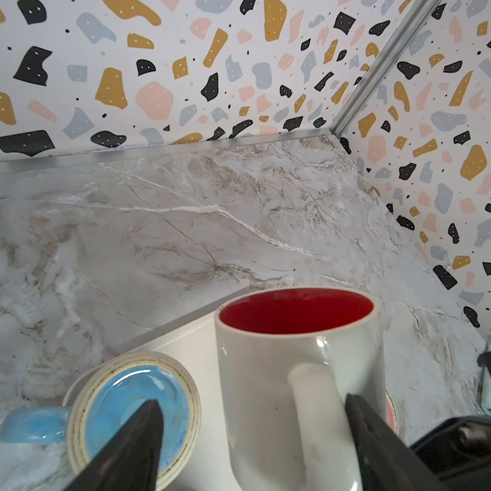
Is the target, the white mug seen at (295, 352), left or right of where the fingers are?
right
How much does the wrist need to advance for the fingertips to be even with the white mug seen at (295, 352)?
1.5 centimeters
In the wrist camera's image, what's the vertical gap between the white mug seen at (295, 352) and the gripper's pointing direction?
up 1.1 centimeters
